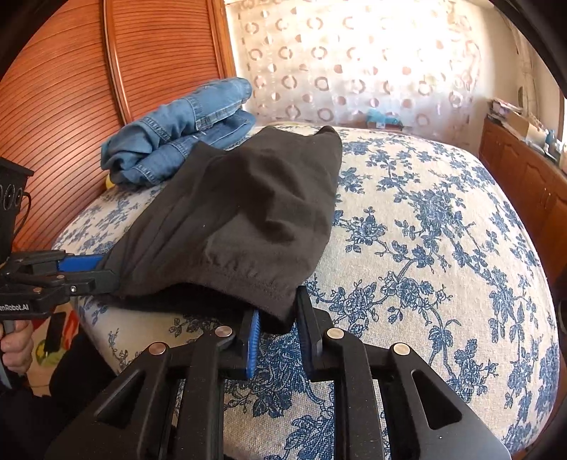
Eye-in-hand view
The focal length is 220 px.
Q1. The spot at pixel (265, 237) is how far from the camera, in metres? Return JSON.
A1. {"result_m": 0.135}

Q2. Find the distance between the spot at pixel (132, 114) and the camera. Use metres. Return JSON.
A2. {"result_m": 0.658}

Q3. how far away is the spot at pixel (385, 362) from the spot at pixel (243, 56)
Use metres. Return JSON.
A3. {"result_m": 2.462}

Q4. I need the actual distance from the spot at pixel (265, 237) to the spot at pixel (401, 70), not the on-screen one. Use metres. Return JSON.
A4. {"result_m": 2.050}

Q5. Which is nearest the camera out of the spot at pixel (385, 362) and the spot at pixel (401, 70)? Return JSON.
A5. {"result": "spot at pixel (385, 362)"}

Q6. Which sits further from the lens, the spot at pixel (203, 218) or the spot at pixel (197, 325)? Return JSON.
A6. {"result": "spot at pixel (203, 218)"}

Q7. From the camera, how far is the spot at pixel (243, 56), in metres? Return JSON.
A7. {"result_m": 1.638}

